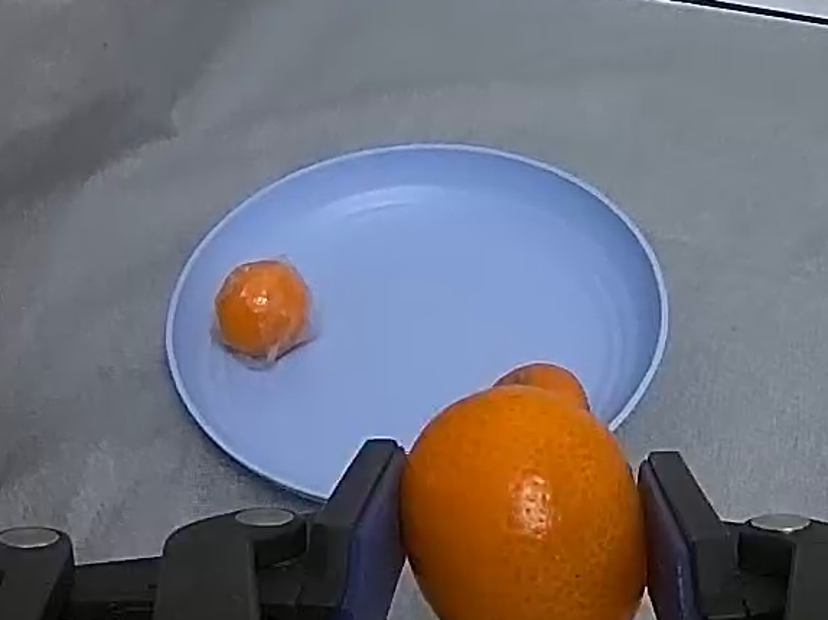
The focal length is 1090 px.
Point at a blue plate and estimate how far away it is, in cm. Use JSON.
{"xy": [450, 263], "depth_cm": 46.7}
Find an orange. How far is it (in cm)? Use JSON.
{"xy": [522, 537], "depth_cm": 12.1}
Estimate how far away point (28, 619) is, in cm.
7.6
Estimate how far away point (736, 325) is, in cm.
44.5
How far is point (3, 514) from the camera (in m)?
0.37
